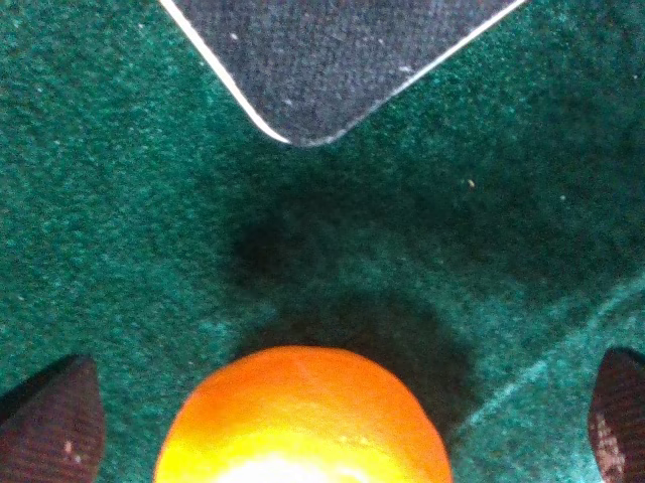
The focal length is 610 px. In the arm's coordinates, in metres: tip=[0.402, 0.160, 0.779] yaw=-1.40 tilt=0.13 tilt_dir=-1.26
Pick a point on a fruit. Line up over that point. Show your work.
Fruit: pixel (301, 418)
Spot straight below the gripper: (317, 285)
Gap right in the picture ≈ -0.009 m
Gap up in the picture ≈ -0.010 m
Picture right, in the arm's axes = (cos(yaw), sin(yaw)) = (cos(-1.40), sin(-1.40)) = (0.170, -0.985)
Picture up, in the arm's axes = (-sin(yaw), cos(yaw)) = (0.985, 0.170)
Move = gap right × picture right + gap up × picture up = -0.009 × (0.170, -0.985) + (-0.010) × (0.985, 0.170) = (-0.011, 0.007) m
Target = tip + move = (0.402, 0.160) + (-0.011, 0.007) = (0.391, 0.167) m
Distance to move = √((-0.011)² + 0.007²) = 0.013 m
Lined up already (within 0.02 m)? 0.013 < 0.02, so yes
